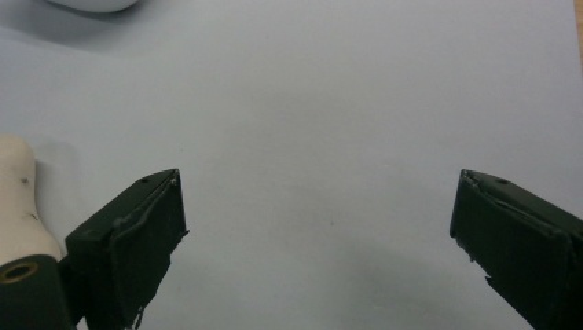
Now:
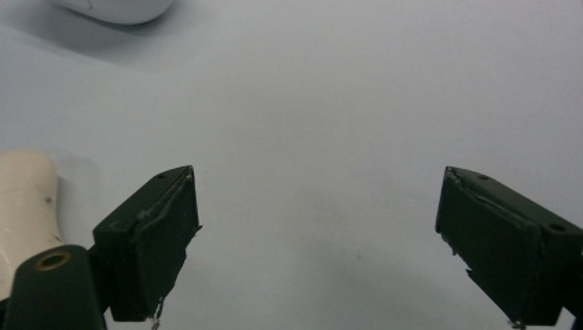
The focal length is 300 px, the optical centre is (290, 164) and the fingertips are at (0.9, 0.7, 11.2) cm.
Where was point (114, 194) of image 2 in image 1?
[93, 175]
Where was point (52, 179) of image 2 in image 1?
[30, 162]
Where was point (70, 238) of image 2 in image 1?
[51, 218]
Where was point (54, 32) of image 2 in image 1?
[34, 24]
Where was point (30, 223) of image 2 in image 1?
[3, 201]
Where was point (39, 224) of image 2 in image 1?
[13, 202]
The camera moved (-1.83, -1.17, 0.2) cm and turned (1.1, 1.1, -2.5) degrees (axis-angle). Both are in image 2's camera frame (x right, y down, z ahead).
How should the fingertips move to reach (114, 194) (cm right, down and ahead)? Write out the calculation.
Same point in image 1: (93, 175)
Lens distortion: small
With the camera's turn undone = (93, 175) rotated by (-1.1, -1.1, 2.5) degrees = (84, 172)
Shift in x = 84 − 114 = -30 px
Pixels from centre = 84 − 290 = -206 px
Depth = (focal length × move right − pixels from centre × move ahead) ÷ shift = (300 × (-1.83) − (-206) × 0.2) ÷ (-30) = (-549 − (-41.2)) ÷ (-30) = -507.8 ÷ (-30) = 16.9 cm
Right of the camera = (x − centre x) × depth ÷ focal length = (114 − 290) × 16.9 ÷ 300 = -9.9 cm
Down from the camera = (y − centre y) × depth ÷ focal length = (194 − 164) × 16.9 ÷ 300 = 1.7 cm
From the fingertips = (right, down, depth) − fingertips = (-9.9, 1.7, 16.9) − (0.9, 0.7, 11.2) = (-10.8, 1.0, 5.7) cm
Is that point where the fingertips would close? no
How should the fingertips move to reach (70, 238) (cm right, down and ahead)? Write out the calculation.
Same point in image 1: (51, 218)
Lens distortion: small
With the camera's turn undone = (51, 218) rotated by (-1.1, -1.1, 2.5) degrees = (38, 214)
Shift in x = 38 − 70 = -32 px
Pixels from centre = 38 − 290 = -252 px
Depth = (focal length × move right − pixels from centre × move ahead) ÷ shift = (300 × (-1.83) − (-252) × 0.2) ÷ (-32) = (-549 − (-50.4)) ÷ (-32) = -498.6 ÷ (-32) = 15.6 cm
Right of the camera ≈ -11.6 cm
Down from the camera ≈ 3.9 cm
From the fingertips = (right, down, depth) − fingertips = (-11.6, 3.9, 15.6) − (0.9, 0.7, 11.2) = (-12.5, 3.2, 4.4) cm
Is that point where the fingertips would close? no
